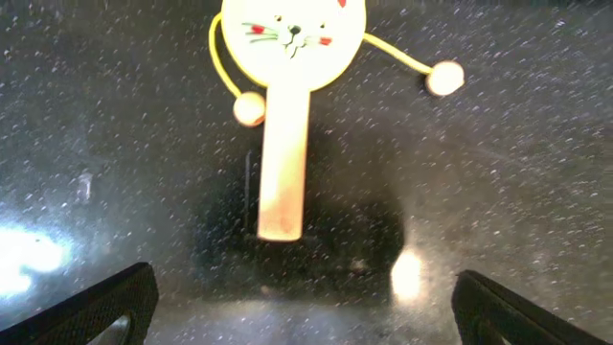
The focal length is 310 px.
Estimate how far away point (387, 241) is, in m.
0.122
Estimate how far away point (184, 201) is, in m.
0.119
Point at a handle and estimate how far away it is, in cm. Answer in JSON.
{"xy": [288, 94], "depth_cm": 10.9}
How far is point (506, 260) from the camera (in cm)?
12.5
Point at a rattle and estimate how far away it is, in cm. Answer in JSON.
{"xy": [292, 38], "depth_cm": 10.8}
